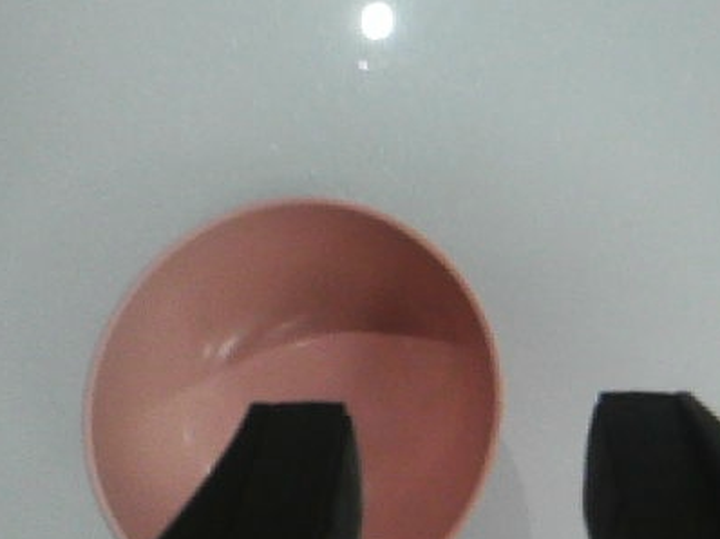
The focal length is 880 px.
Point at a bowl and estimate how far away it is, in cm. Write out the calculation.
Location: (293, 301)
Opposite edges: (101, 341), (492, 447)
Size in pixels = √((492 − 101)² + (447 − 341)²) = 405 px
Real size ≈ 13.6 cm
Distance = focal length × real size ÷ size in pixels = 880 × 13.6 ÷ 405 = 29.6 cm
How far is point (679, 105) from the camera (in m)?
0.385
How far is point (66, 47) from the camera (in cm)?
40.2
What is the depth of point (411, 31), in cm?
40.1
